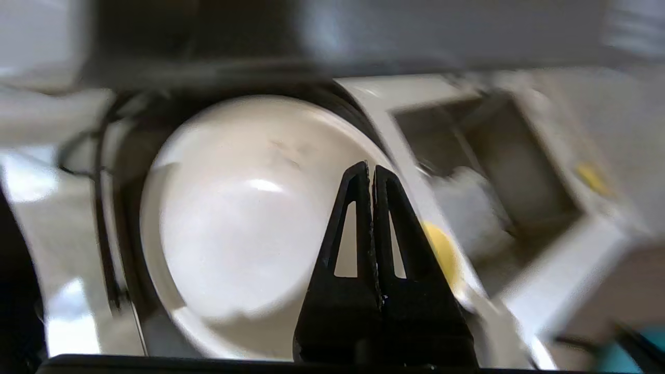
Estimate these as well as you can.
Check whether the distance from the camera to the point at x=56, y=251 is below 0.8m.
a: Yes
b: No
a

Find the depth of the point at x=11, y=291.
a: 0.171m
b: 0.306m
b

distance camera the point at x=23, y=184
a: 2.145m
b: 0.626m
c: 0.338m
d: 1.159m
c

What depth would a depth sensor at the camera report for the point at x=17, y=268?
a: 0.775m
b: 0.493m
c: 1.217m
d: 0.314m
d

What distance separates the point at x=60, y=230 from the camera?
a: 0.527m
b: 0.336m
c: 0.825m
b

Depth estimate for the point at x=10, y=195, please.
a: 0.539m
b: 0.332m
b

